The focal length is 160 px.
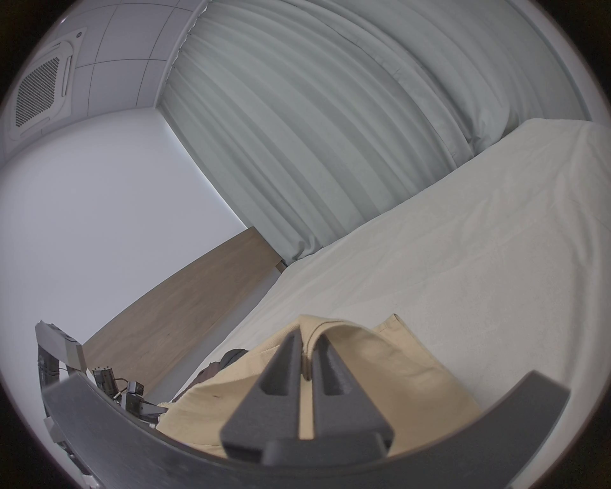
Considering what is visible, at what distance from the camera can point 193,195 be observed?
1.230 metres

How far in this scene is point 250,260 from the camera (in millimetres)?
1239

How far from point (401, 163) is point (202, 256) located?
4.422 ft

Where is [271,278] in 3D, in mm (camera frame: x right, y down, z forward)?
(-265, 264, 1284)

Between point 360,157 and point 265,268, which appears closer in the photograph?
point 360,157

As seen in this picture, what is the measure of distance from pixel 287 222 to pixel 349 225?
46.9 centimetres

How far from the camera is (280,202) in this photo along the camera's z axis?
3.932 ft

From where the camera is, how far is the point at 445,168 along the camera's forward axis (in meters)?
0.666

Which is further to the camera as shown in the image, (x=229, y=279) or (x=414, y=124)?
(x=229, y=279)

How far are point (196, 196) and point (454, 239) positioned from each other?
164.4 centimetres

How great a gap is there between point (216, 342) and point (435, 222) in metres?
1.185

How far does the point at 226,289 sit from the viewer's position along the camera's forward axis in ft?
3.323

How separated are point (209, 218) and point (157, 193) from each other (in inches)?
19.43

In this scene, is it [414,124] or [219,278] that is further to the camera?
[219,278]

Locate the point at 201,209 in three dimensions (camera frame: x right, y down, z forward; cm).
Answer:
(-86.6, -29.6, 123.1)

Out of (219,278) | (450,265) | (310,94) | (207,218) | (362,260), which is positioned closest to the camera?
(450,265)

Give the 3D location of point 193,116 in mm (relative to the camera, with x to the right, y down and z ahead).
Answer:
(-992, -1141, 1066)

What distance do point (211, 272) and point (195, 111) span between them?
1421 mm

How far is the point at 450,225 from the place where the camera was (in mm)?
354

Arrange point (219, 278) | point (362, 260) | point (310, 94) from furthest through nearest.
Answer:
point (219, 278) → point (310, 94) → point (362, 260)

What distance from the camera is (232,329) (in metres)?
0.907

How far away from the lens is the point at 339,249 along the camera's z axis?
89.3cm

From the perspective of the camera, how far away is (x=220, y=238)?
124.1 cm
